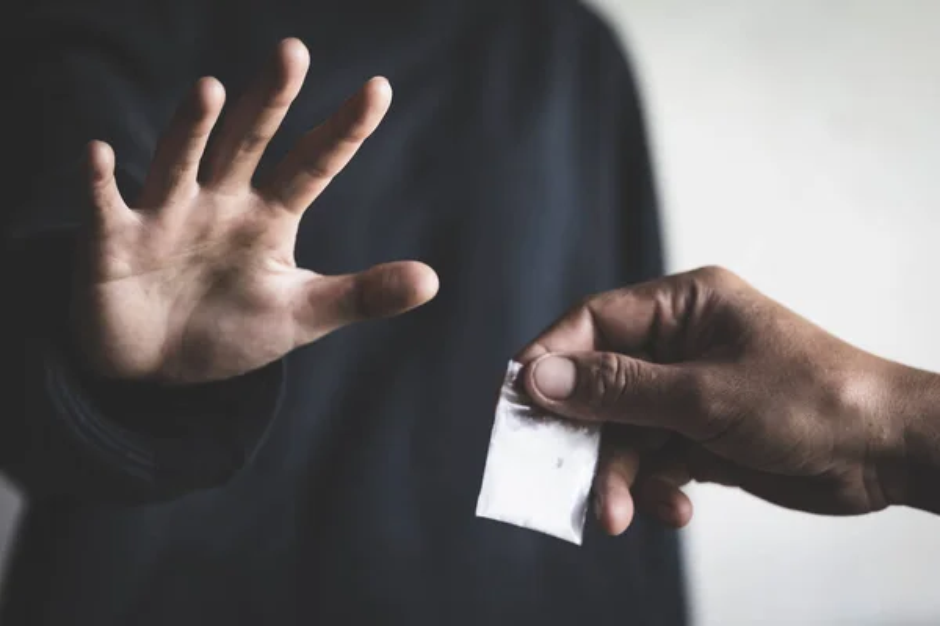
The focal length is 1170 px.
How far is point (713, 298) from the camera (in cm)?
39.5
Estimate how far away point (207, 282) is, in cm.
37.6
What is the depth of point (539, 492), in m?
0.38
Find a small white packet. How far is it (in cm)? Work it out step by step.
Position in the image: (538, 467)
Edge pixels: (511, 362), (555, 536)
Size in the image = √((555 − 511)² + (536 − 362)²) = 179 px
True size ≈ 5.8 cm
Depth = focal length × true size / size in the image = 1170 × 5.8 / 179 = 37.9 cm
